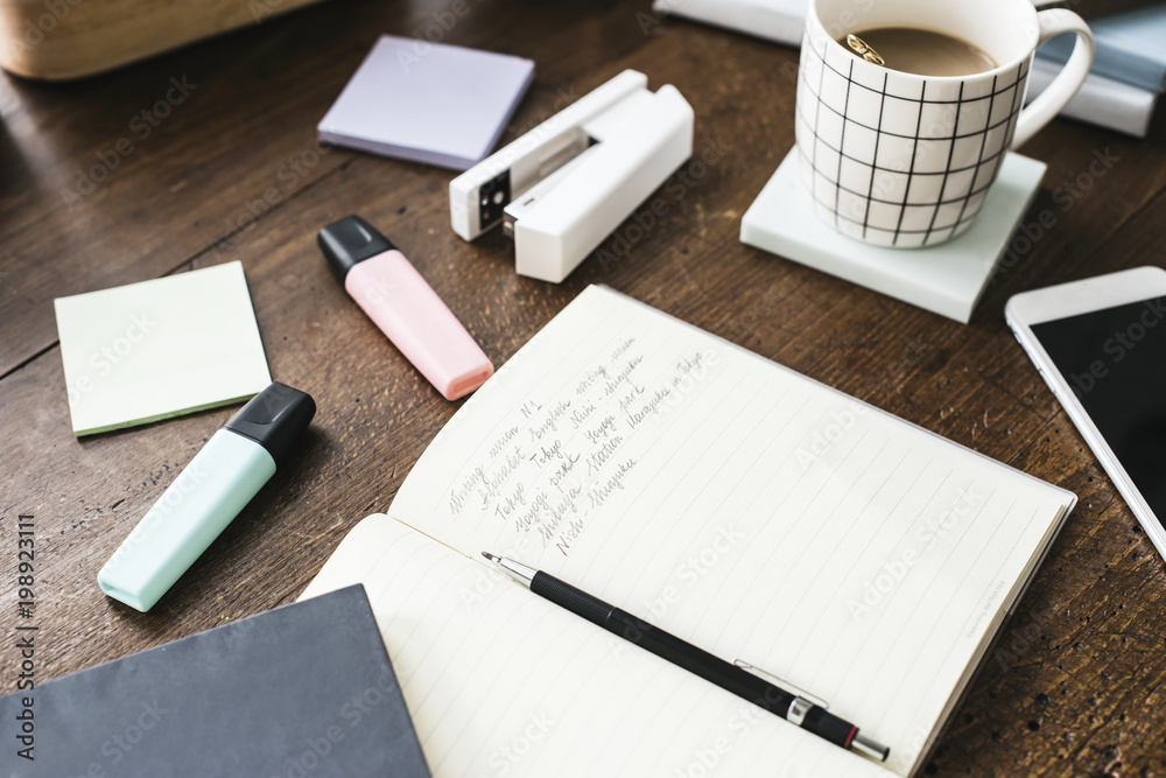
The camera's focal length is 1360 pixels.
1. Straight-line distance, the pink highlighter at (404, 307) to the white square coaster at (897, 267)?
about 20 centimetres
2. If you measured the white square coaster at (897, 267) with a tape, what would you get along its longest side?
about 11 centimetres
3. How long is it, the mint green highlighter at (206, 496)?
about 10 centimetres
